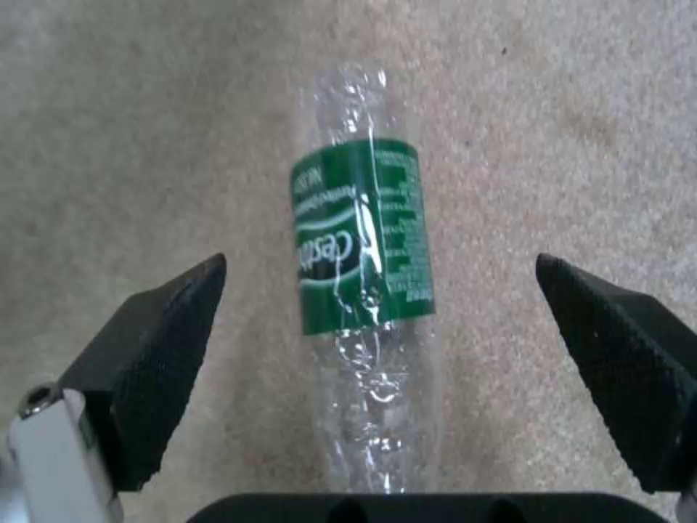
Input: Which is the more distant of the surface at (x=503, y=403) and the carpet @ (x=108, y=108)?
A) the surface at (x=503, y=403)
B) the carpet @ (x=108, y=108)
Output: B
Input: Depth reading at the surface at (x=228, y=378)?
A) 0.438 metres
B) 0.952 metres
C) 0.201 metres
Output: C
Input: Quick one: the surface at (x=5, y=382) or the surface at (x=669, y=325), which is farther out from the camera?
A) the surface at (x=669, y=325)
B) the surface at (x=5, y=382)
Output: B
